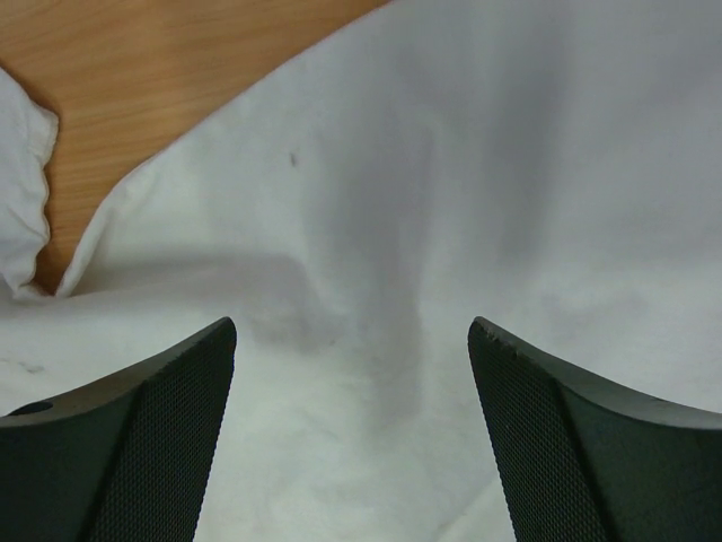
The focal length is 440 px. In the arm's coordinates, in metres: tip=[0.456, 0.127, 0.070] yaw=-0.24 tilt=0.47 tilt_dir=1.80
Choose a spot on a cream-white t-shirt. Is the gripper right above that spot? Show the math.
Cream-white t-shirt: at (451, 203)
Spot straight below the gripper: (379, 268)
Gap right in the image ≈ 0.028 m
Gap up in the image ≈ 0.032 m
Image right, in the arm's axes = (cos(yaw), sin(yaw)) = (cos(-0.24), sin(-0.24)) = (0.971, -0.238)
Image up, in the arm's axes = (-sin(yaw), cos(yaw)) = (0.238, 0.971)
Move = gap right · image right + gap up · image up = 0.028 · (0.971, -0.238) + 0.032 · (0.238, 0.971) = (0.035, 0.024) m
Target = tip + move = (0.456, 0.127) + (0.035, 0.024) = (0.491, 0.151) m
Length of the move = √(0.035² + 0.024²) = 0.042 m
Lined up (within 0.02 m)? 0.042 ≥ 0.02, so no
